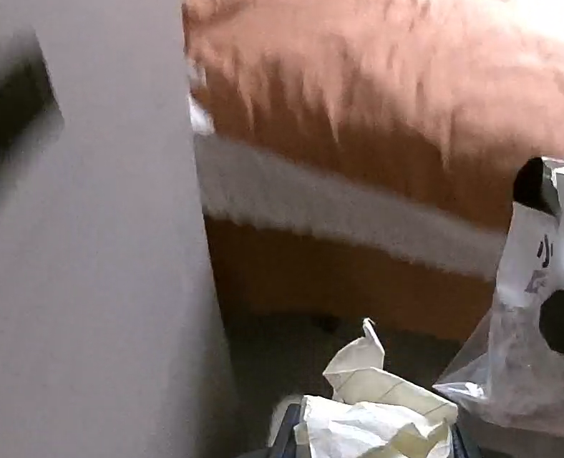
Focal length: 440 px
Comparing the orange cover at <476, 100> and pixel <30, 177>, the smaller distance from the camera belongs to pixel <30, 177>.
The distance between the camera and pixel <371, 433> comes out to 8.6 centimetres.
distance from pixel <389, 169> to the orange cover at <476, 100> is roughly 16.8 centimetres
The distance from pixel <363, 356> to pixel <426, 127> is 38.8 centimetres.
